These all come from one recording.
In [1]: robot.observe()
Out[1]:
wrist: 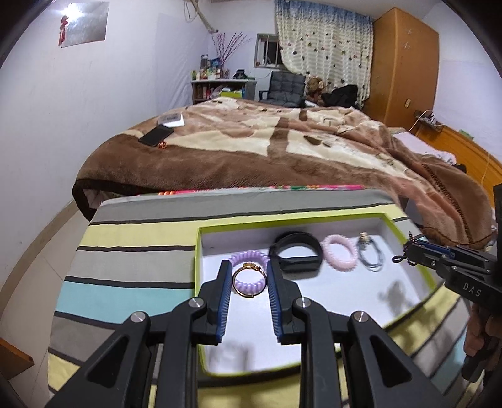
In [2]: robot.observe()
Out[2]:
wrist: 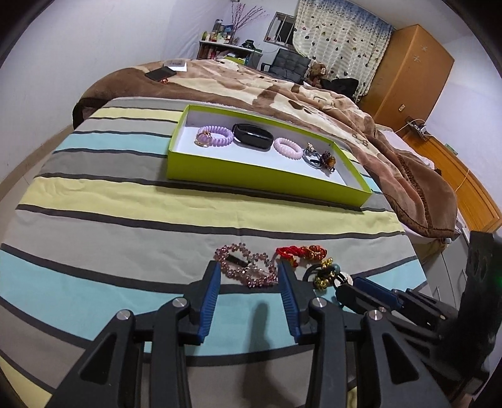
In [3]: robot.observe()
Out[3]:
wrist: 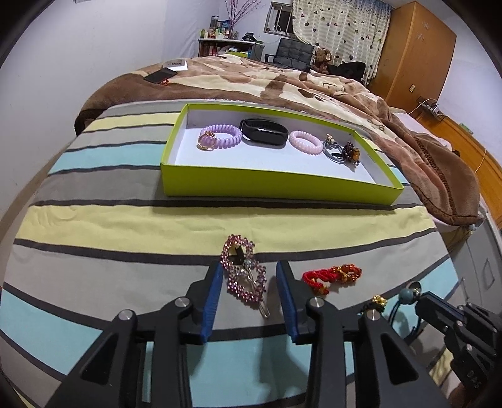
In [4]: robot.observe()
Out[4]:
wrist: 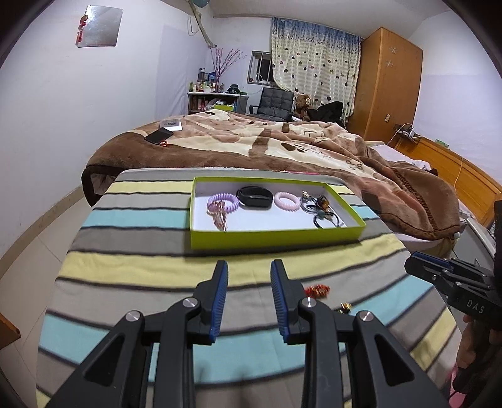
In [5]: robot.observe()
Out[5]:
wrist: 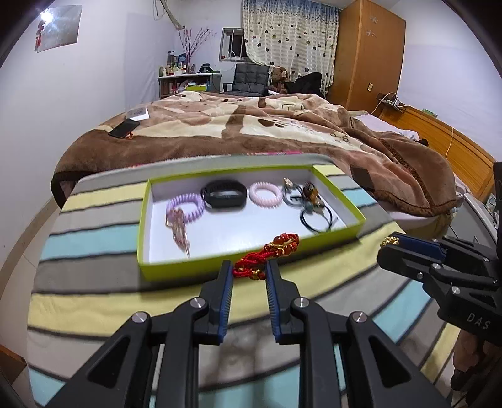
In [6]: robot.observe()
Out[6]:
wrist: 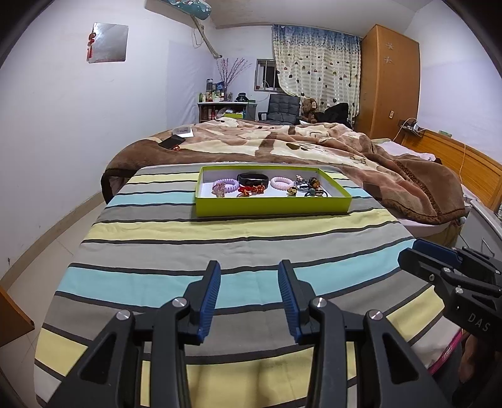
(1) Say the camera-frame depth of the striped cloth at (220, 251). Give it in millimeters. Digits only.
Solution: 236
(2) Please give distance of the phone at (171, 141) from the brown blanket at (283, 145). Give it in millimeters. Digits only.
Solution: 579
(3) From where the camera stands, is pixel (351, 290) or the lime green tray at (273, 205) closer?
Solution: pixel (351, 290)
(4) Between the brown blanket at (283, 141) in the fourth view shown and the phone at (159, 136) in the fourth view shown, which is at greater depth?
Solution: brown blanket
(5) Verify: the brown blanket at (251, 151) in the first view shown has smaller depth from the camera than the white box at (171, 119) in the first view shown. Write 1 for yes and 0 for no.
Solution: 1
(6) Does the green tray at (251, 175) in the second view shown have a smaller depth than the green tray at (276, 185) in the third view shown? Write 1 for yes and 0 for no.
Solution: 0
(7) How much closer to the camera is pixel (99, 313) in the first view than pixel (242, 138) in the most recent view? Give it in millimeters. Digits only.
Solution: 864
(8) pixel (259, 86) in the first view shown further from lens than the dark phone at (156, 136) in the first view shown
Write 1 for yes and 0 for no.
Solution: 1
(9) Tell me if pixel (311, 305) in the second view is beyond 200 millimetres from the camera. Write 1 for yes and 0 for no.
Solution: 0
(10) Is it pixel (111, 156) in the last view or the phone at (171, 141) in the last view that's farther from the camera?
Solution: pixel (111, 156) in the last view
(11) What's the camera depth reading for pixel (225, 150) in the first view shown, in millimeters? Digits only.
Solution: 618
